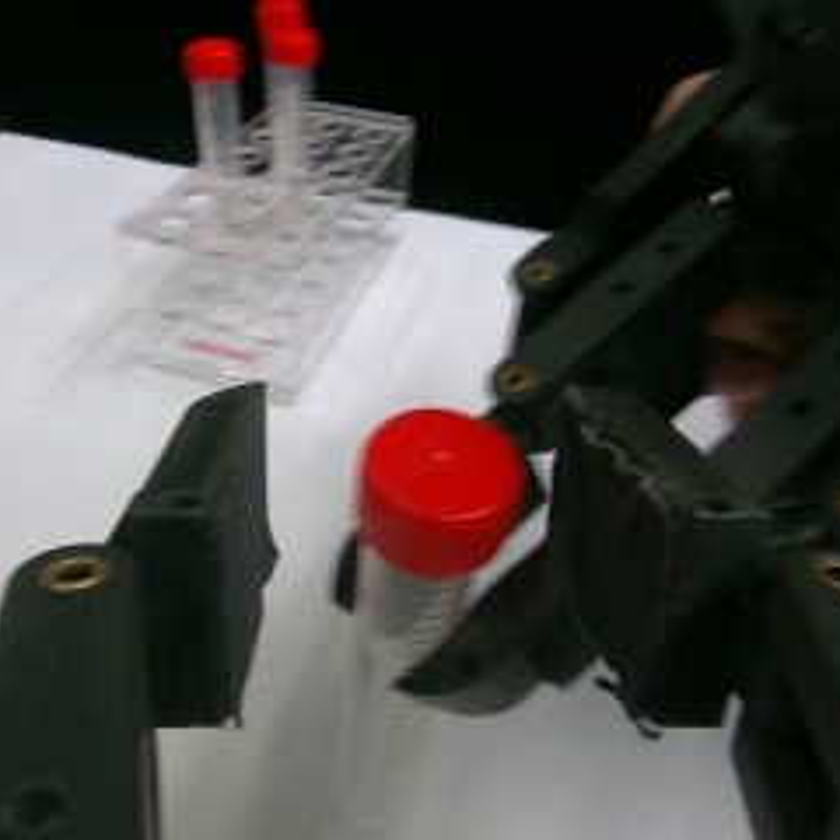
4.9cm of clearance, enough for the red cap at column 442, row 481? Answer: Yep
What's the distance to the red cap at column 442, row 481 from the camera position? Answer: 9.6cm
